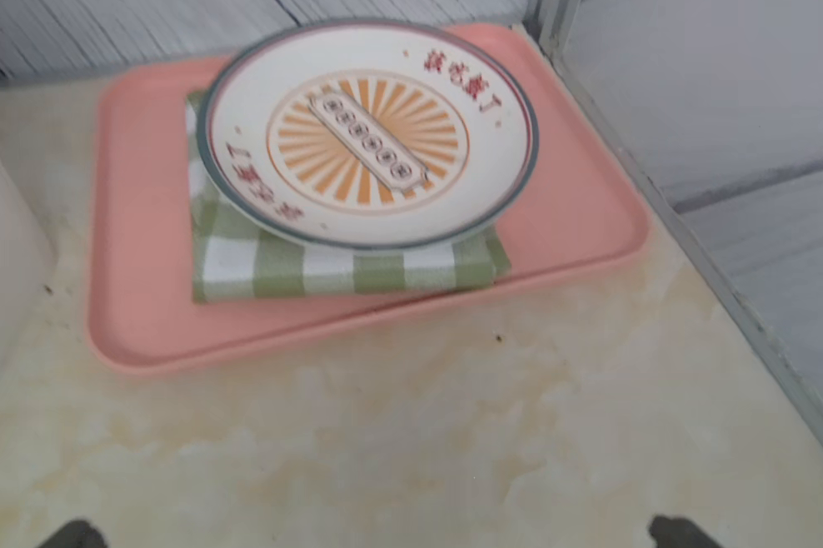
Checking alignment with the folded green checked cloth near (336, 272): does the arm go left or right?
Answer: left
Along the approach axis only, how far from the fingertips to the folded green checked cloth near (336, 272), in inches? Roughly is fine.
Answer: 7 in
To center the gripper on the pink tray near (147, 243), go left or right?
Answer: left
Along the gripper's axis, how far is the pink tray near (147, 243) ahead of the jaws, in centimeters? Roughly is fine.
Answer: 19 cm
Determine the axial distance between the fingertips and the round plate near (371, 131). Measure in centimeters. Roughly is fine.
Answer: 25 cm
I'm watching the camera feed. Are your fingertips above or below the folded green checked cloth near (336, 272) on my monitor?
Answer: below
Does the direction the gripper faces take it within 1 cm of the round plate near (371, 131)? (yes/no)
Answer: no
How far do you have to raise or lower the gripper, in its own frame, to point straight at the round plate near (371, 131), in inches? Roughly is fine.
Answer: 1 in down
